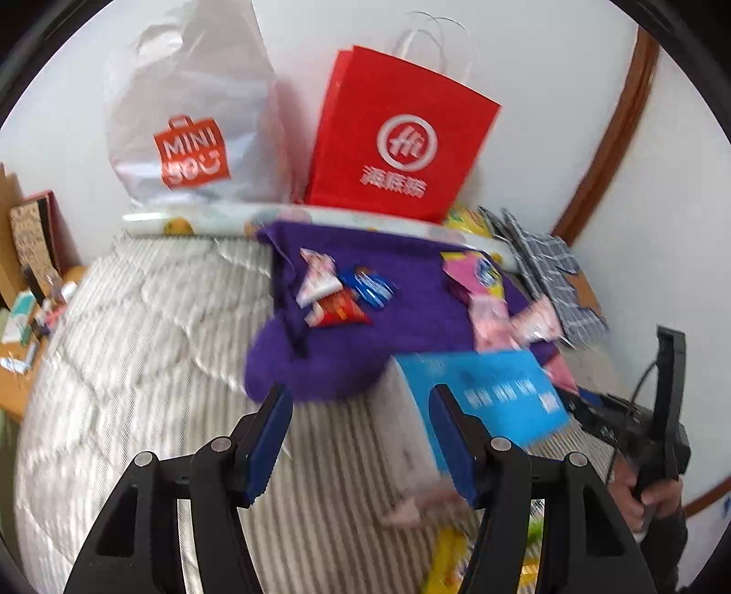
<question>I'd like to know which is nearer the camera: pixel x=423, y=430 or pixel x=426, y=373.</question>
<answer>pixel x=423, y=430</answer>
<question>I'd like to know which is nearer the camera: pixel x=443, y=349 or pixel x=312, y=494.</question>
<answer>pixel x=312, y=494</answer>
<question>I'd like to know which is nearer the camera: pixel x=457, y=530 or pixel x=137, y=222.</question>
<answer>pixel x=457, y=530</answer>
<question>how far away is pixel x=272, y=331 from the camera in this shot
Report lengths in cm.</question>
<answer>19.1</answer>
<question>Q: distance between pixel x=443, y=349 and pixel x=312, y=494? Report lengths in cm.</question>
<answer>18.8</answer>
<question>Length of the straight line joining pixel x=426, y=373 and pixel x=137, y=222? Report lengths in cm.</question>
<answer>36.2</answer>
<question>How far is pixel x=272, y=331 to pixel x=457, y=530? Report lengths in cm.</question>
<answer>19.9</answer>
